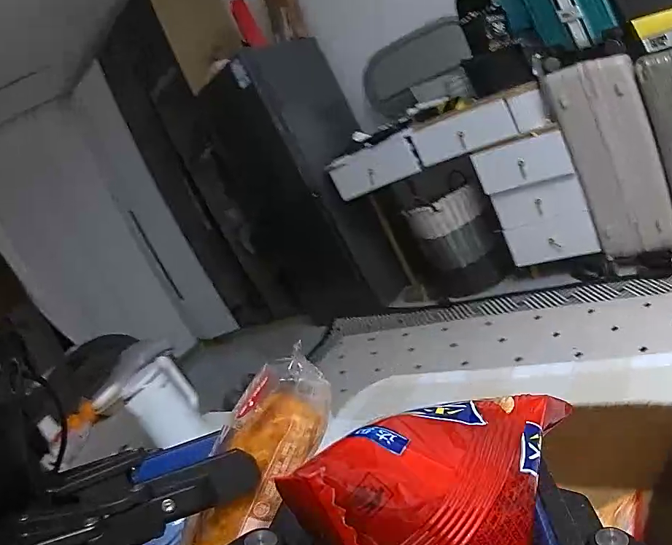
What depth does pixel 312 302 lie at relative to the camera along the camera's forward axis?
260.0 centimetres

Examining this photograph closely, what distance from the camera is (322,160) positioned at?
83.22 inches

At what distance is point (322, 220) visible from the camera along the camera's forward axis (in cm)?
214.4

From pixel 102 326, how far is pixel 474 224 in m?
2.966

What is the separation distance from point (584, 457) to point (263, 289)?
2.701m

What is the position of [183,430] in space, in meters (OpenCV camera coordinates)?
(-0.401, 0.377, 1.040)

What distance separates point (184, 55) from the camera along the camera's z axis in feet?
7.619

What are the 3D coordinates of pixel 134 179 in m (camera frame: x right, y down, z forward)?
(-1.579, -0.756, 3.182)

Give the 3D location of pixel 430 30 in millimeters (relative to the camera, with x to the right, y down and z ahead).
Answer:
(375, -1161, 1870)

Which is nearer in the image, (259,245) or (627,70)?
(627,70)

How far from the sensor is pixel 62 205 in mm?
3181

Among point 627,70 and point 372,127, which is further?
point 372,127

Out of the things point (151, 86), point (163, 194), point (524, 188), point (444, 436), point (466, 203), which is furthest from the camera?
point (163, 194)

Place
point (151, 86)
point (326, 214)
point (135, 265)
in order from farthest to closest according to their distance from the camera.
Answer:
point (135, 265), point (151, 86), point (326, 214)

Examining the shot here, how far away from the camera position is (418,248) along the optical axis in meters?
2.090

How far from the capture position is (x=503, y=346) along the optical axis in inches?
57.14

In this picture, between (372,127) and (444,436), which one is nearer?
(444,436)

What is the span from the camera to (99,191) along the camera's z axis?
338.9 cm

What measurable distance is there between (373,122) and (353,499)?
238.7 centimetres

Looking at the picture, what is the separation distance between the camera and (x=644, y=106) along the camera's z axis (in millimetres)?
1163

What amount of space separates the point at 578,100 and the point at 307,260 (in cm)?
157.2

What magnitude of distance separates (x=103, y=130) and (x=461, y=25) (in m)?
2.889

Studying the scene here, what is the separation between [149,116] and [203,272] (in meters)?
1.209
